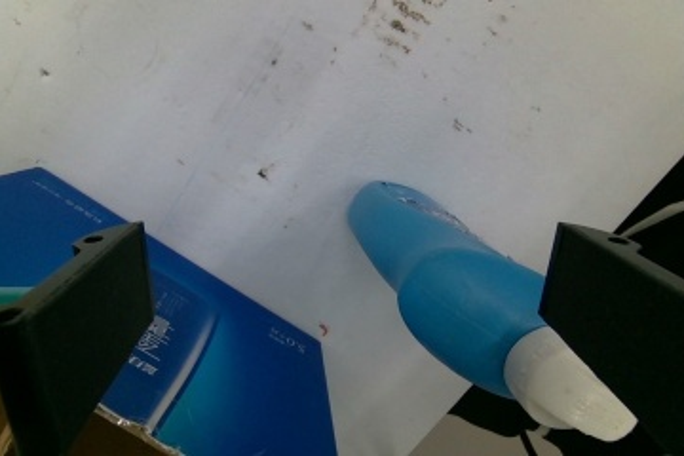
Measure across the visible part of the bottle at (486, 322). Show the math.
True size: about 4.8 cm
Opposite edges: (454, 369), (525, 267)
Apparent size = sqrt((525 - 454)^2 + (369 - 267)^2) = 124 px
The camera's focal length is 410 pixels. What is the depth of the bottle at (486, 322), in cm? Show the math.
Depth = focal length * true size / apparent size = 410 * 4.8 / 124 = 15.9 cm
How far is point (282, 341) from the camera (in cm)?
29.6
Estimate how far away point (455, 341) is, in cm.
15.6
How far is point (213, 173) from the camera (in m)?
0.29
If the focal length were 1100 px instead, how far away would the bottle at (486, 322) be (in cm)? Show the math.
Depth = focal length * true size / apparent size = 1100 * 4.8 / 124 = 42.6 cm
